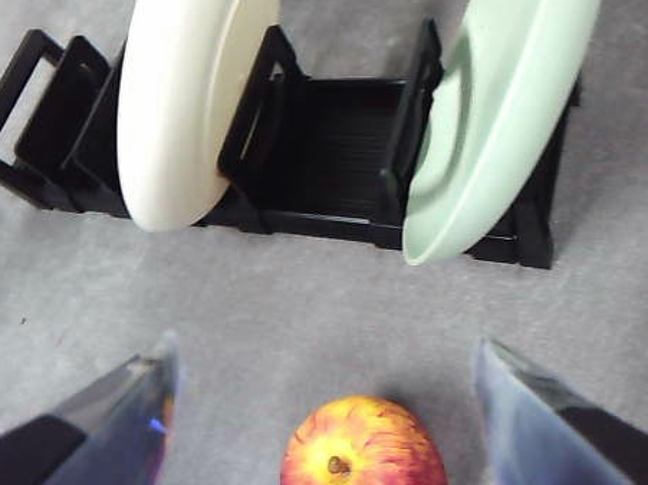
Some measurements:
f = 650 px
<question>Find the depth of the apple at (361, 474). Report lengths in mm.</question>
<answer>273mm.</answer>
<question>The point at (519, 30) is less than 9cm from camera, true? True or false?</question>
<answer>False.</answer>
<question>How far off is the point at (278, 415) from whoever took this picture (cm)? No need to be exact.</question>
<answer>37cm.</answer>
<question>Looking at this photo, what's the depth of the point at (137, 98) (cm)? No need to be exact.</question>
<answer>28cm.</answer>
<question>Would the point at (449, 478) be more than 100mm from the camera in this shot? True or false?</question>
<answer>True.</answer>
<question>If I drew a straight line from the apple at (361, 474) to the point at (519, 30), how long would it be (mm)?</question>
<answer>184mm.</answer>
